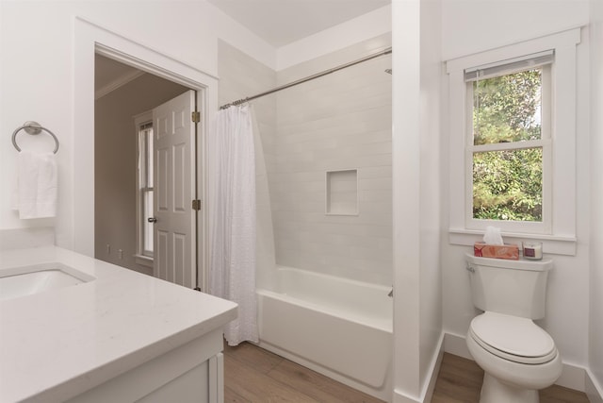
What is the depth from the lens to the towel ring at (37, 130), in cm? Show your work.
Edge pixels: (11, 137), (59, 140)
Actual size parallel to the image plane ≈ 24.3 cm
Size in the image = √((59 − 11)² + (140 − 137)²) = 48 px
Focal length ≈ 280 px
Distance from the camera = focal length × actual size ÷ size in the image = 280 × 24.3 ÷ 48 = 141.8 cm
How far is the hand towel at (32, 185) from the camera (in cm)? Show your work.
Edge pixels: (36, 150), (33, 219)
Actual size parallel to the image plane ≈ 33.1 cm
Size in the image = √((36 − 33)² + (219 − 150)²) = 69 px
Distance from the camera = focal length × actual size ÷ size in the image = 280 × 33.1 ÷ 69 = 134.3 cm
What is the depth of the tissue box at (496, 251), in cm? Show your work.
Edge pixels: (473, 249), (519, 252)
Actual size parallel to the image plane ≈ 30.5 cm
Size in the image = √((519 − 473)² + (252 − 249)²) = 46 px
Distance from the camera = focal length × actual size ÷ size in the image = 280 × 30.5 ÷ 46 = 185.7 cm
